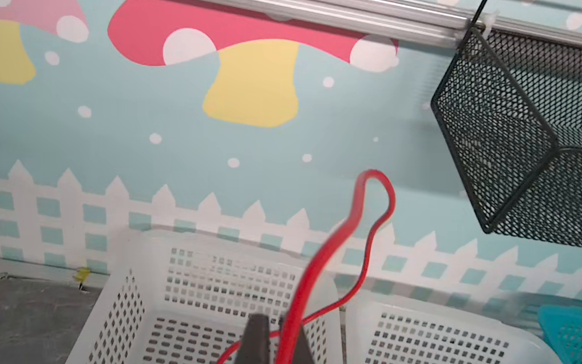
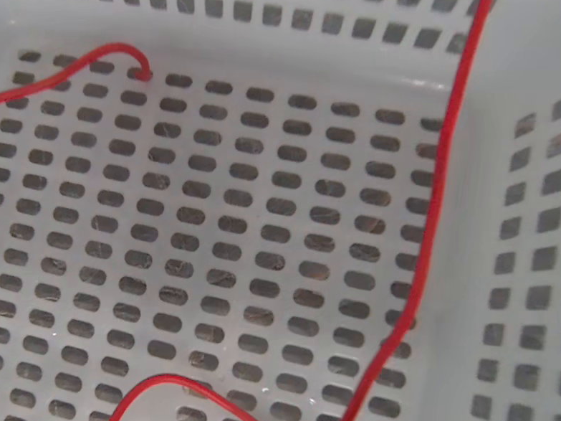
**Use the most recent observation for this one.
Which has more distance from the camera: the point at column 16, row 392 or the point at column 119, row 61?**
The point at column 119, row 61

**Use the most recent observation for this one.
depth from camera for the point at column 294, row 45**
0.195 m

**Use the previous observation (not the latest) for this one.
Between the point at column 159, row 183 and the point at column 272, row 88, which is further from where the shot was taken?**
The point at column 159, row 183

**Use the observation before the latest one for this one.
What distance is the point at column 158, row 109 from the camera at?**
0.418 m

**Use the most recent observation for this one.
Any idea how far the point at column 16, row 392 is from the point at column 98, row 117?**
0.105 m

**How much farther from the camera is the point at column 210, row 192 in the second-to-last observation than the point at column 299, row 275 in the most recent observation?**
0.314 m

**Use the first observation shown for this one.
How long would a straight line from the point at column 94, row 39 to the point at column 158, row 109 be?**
0.094 m

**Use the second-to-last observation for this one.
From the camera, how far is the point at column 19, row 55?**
0.372 m

